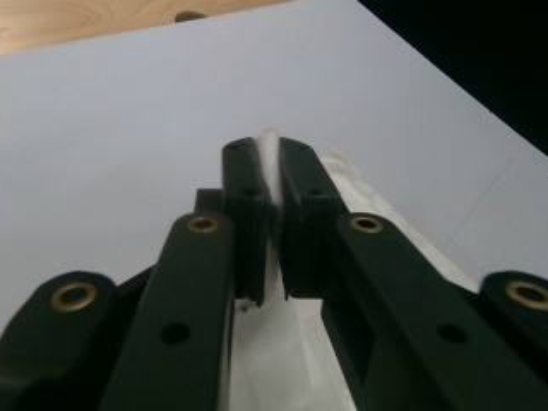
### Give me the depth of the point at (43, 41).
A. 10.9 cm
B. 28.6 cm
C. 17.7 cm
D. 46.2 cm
B.

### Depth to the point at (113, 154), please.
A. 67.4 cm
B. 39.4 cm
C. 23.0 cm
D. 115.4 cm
C.

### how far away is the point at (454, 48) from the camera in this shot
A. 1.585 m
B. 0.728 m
B.

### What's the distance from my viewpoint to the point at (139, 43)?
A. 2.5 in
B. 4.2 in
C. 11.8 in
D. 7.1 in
C.

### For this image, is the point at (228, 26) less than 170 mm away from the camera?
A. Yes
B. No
B.

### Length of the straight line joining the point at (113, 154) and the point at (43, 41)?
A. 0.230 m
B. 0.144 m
B.

